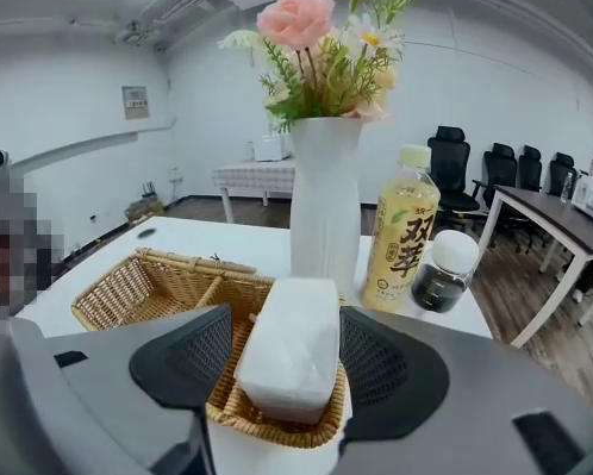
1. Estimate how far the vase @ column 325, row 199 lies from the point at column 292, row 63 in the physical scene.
12 cm
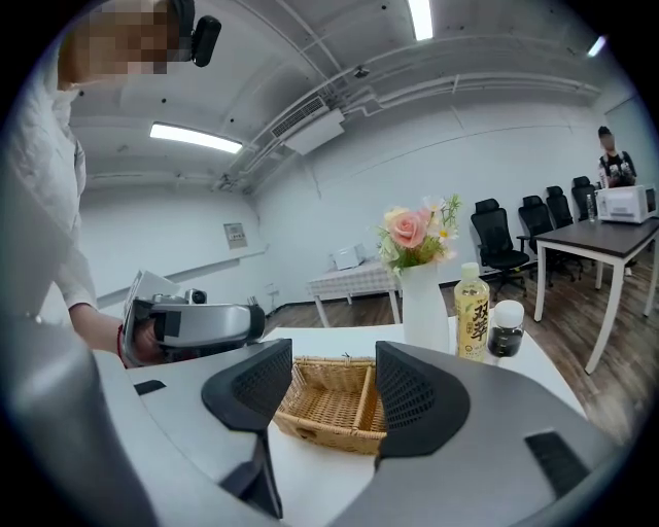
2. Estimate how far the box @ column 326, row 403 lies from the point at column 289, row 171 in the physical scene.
340 cm
